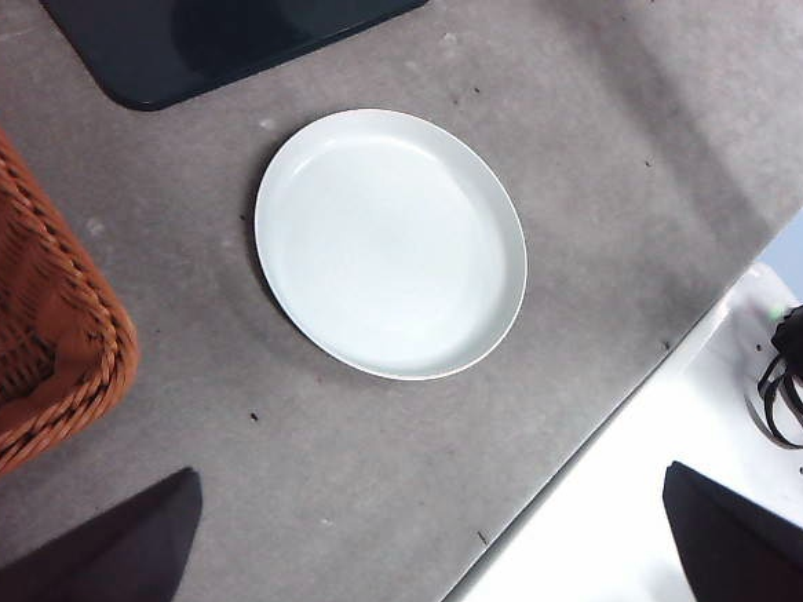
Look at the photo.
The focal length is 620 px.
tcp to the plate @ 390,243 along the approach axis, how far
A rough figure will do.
Around 0.31 m forward.
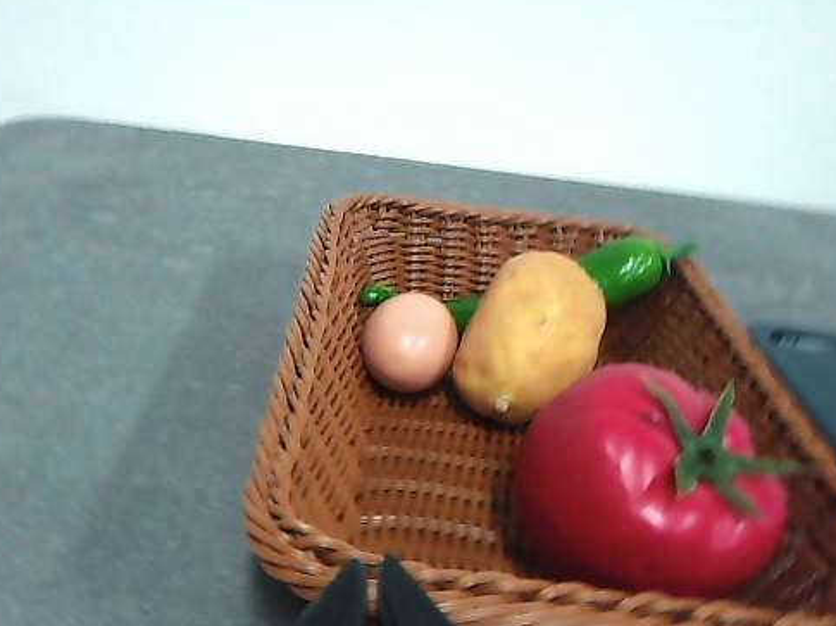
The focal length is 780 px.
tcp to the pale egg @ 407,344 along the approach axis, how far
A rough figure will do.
Around 0.22 m forward.
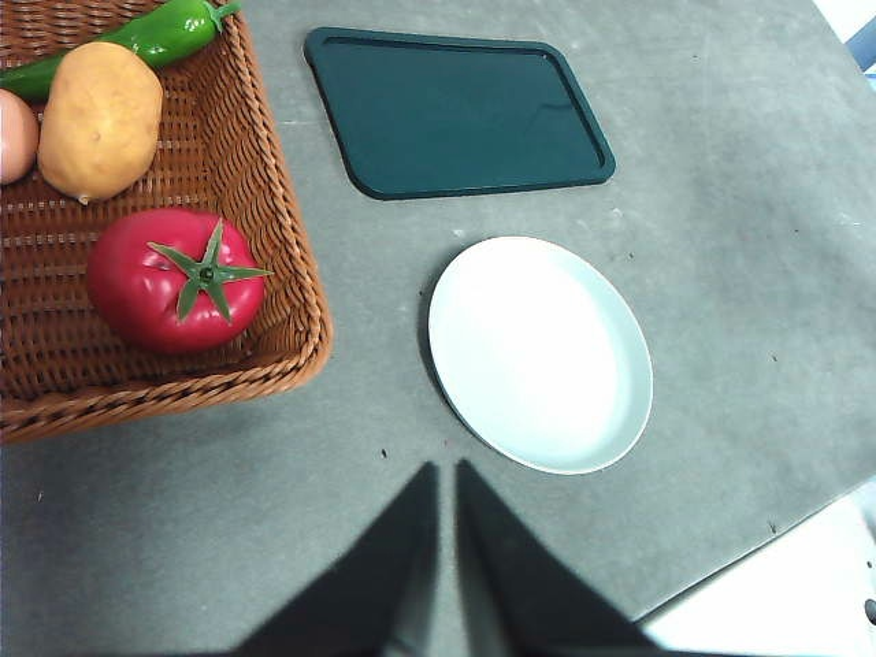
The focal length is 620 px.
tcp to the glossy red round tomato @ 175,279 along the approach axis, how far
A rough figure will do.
Around 0.19 m forward.
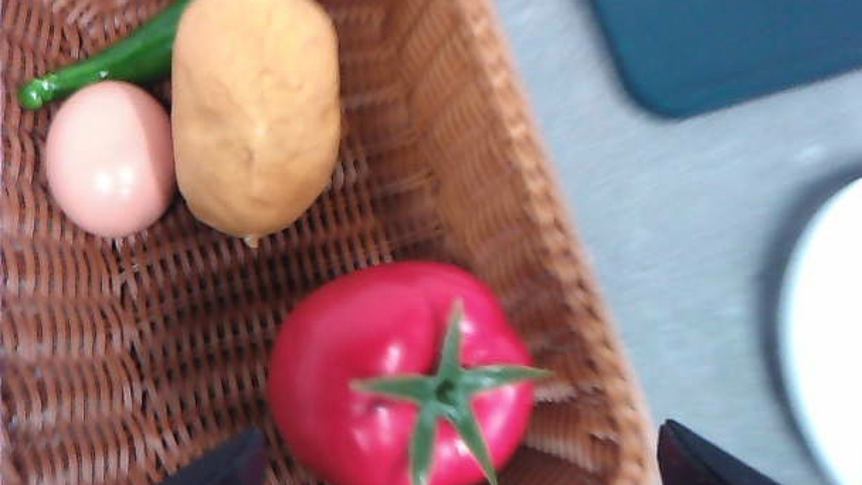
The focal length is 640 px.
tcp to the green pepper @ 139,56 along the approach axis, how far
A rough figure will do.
Around 0.16 m forward.
